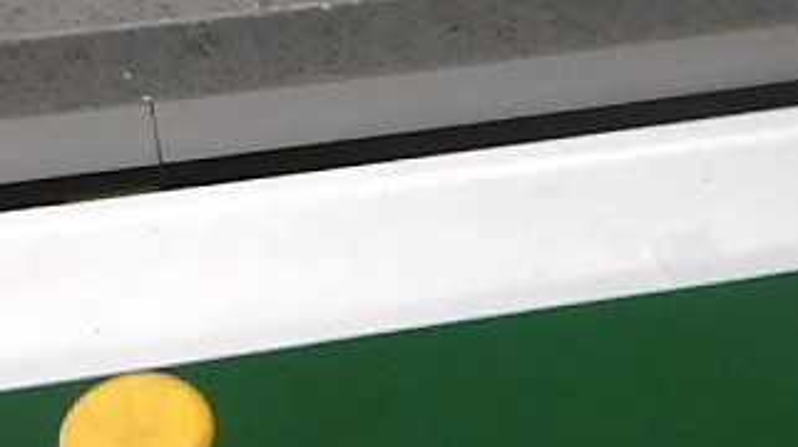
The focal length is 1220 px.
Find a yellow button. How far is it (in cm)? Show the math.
Pixel: (140, 435)
Endpoints: (60, 437), (212, 437)
Apparent size = 212 − 60 = 152 px
Real size ≈ 3.8 cm
Distance from the camera = focal length × real size ÷ apparent size = 1220 × 3.8 ÷ 152 = 30.5 cm
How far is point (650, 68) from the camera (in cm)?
57.9
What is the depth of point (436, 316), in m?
0.515
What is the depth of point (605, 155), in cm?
58.7
